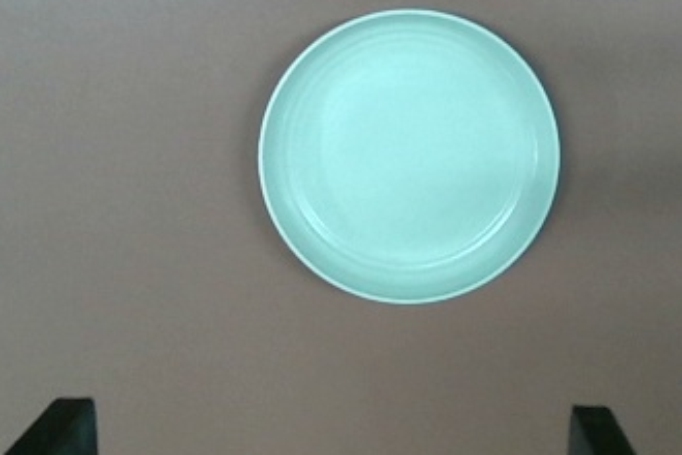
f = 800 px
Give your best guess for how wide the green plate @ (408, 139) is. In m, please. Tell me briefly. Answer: Measured across, the green plate @ (408, 139) comes to 0.200m.
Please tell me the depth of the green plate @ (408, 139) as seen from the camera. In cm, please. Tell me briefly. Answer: Relative to the camera, the green plate @ (408, 139) sits at a depth of 55.1cm.
